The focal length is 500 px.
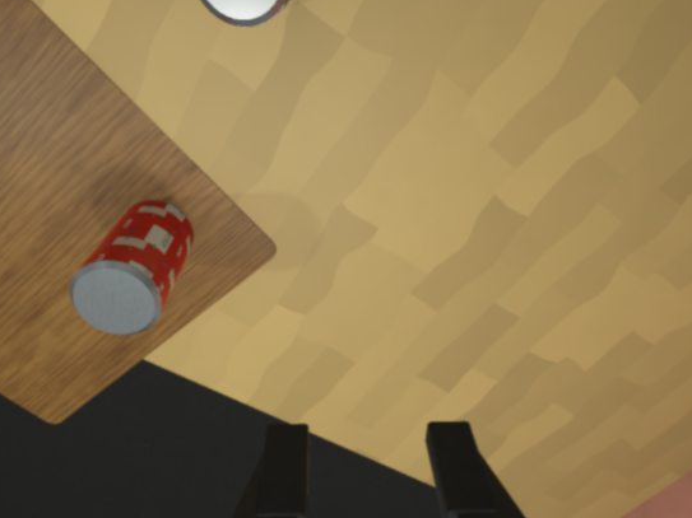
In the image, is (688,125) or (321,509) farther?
(321,509)

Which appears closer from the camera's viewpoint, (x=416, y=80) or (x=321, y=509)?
(x=416, y=80)

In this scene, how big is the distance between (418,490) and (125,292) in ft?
5.26

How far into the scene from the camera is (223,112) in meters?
0.42

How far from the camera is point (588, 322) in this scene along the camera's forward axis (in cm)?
55.3

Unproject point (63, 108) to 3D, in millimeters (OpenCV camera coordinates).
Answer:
(-234, -124, 414)

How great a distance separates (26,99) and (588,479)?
78.5 cm

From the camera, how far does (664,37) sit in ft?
1.36

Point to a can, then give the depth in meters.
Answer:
[133,269], 0.355 meters

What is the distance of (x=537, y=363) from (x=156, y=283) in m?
0.43

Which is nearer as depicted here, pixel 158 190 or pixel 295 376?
pixel 158 190

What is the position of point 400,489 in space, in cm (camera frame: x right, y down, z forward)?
(18.8, 79.1, 169.6)

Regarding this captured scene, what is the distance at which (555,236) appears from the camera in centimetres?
49.8

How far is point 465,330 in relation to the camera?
0.55 metres

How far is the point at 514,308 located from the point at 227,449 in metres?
1.29

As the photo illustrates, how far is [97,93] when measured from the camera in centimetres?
41.0

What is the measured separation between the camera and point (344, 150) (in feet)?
1.46

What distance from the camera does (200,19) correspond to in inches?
15.36
